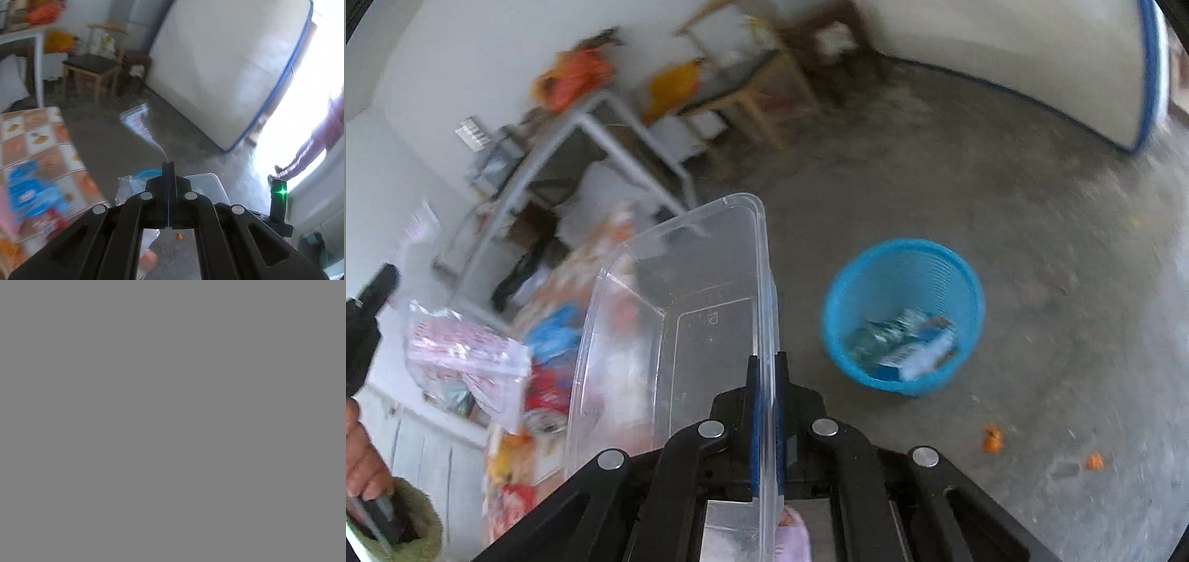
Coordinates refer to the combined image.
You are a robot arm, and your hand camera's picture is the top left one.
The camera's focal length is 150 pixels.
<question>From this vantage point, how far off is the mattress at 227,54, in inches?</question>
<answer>~44.8in</answer>
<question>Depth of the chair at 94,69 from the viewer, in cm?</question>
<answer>~89.9cm</answer>
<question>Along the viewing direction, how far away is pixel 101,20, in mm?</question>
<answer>~1458mm</answer>
